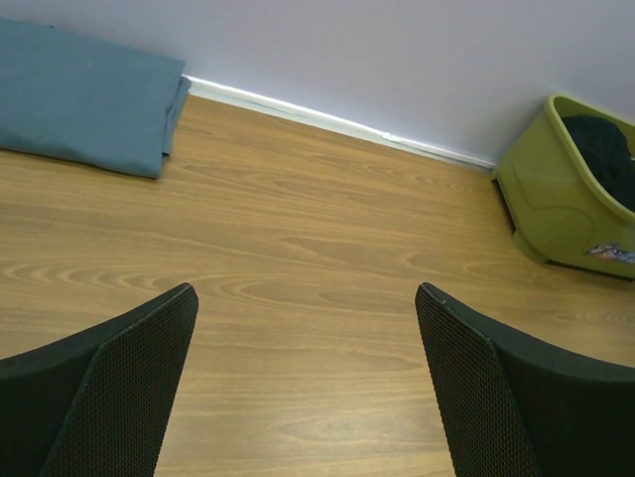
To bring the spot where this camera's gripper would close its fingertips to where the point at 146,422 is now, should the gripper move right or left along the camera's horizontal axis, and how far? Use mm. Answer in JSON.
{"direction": "left", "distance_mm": 42}

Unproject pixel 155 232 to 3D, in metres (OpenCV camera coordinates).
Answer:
(-0.185, -0.014, 0.434)

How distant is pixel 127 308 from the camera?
380 mm

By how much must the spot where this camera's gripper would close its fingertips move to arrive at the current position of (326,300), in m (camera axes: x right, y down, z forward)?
(0.014, 0.052, 0.322)

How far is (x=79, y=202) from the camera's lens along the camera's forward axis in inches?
16.50

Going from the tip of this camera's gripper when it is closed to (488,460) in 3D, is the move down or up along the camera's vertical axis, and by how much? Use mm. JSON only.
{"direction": "down", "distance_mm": 32}

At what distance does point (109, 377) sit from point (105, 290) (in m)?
0.336

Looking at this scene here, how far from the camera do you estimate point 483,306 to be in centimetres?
56.5

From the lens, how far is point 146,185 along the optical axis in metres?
0.462

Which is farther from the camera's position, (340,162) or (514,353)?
(340,162)

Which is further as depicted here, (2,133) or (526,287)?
(526,287)

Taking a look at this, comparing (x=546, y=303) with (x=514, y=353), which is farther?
(x=546, y=303)

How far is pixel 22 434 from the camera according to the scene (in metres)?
0.064

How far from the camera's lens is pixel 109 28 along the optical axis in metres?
0.527

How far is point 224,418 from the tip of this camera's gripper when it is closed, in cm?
27.1

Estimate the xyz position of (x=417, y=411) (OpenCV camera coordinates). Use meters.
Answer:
(0.110, 0.190, 0.438)

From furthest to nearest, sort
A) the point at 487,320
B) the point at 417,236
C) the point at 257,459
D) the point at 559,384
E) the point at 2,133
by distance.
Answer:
the point at 417,236, the point at 2,133, the point at 257,459, the point at 487,320, the point at 559,384

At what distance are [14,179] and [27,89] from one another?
4.35 inches

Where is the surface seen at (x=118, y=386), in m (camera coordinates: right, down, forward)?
(-0.048, 0.034, 0.092)

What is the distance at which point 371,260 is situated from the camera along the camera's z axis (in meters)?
0.532

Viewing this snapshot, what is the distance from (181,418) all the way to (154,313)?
0.931ft

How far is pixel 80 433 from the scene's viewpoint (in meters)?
0.078

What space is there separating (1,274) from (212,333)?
0.199 meters

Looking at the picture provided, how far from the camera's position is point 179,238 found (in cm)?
44.2

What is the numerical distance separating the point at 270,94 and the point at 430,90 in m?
0.265

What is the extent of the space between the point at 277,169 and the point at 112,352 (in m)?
0.484

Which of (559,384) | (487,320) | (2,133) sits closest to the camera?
(559,384)
